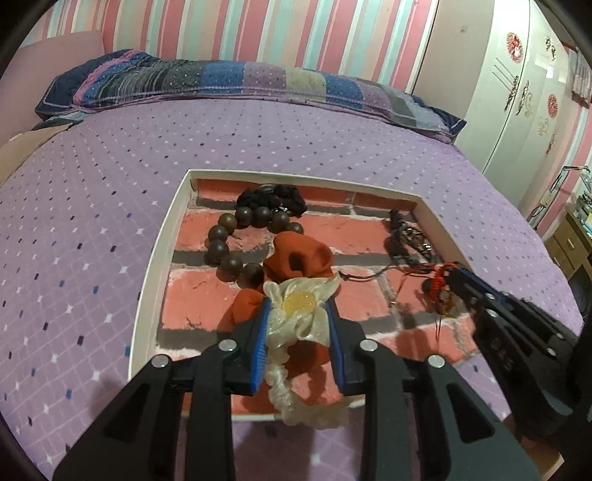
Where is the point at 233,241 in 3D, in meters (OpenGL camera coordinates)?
(-0.061, 0.002, -0.215)

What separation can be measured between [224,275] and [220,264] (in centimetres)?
1.1

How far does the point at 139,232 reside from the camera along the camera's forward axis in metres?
0.200

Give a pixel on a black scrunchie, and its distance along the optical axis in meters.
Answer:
[274,198], 0.247 meters

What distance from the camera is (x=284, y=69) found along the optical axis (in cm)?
71.8

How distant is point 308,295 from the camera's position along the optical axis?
0.113m

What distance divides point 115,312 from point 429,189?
546mm

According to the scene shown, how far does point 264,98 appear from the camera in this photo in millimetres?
707

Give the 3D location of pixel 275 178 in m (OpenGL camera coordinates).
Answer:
(-0.024, 0.075, -0.261)

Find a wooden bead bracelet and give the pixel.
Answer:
(229, 241)

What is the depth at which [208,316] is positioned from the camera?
0.158m

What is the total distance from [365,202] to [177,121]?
18.87 inches

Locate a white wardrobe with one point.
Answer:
[525,93]

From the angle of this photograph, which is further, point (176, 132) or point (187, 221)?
point (176, 132)

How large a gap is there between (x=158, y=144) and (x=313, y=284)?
1.354 feet

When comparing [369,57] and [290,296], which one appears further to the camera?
[369,57]

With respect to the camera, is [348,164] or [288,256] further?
[348,164]

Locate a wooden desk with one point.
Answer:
(570, 241)

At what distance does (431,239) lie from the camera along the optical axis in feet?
0.943

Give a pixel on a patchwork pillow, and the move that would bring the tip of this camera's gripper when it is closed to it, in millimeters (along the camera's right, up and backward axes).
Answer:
(222, 81), offset (-271, 625, -522)

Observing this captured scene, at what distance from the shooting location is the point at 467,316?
7.96 inches

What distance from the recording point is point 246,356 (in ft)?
0.239

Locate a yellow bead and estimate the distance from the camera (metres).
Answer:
(299, 303), 0.110 metres
